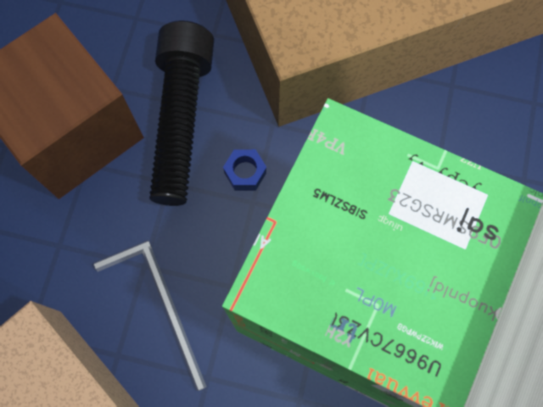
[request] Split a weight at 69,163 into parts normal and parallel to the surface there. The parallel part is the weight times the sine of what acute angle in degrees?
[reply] 90 degrees
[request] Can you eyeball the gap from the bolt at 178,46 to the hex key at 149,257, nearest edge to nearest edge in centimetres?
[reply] 1.6 centimetres
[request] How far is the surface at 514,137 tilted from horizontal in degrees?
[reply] 0 degrees
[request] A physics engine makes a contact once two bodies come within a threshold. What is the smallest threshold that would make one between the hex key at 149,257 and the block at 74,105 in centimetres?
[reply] 3.3 centimetres
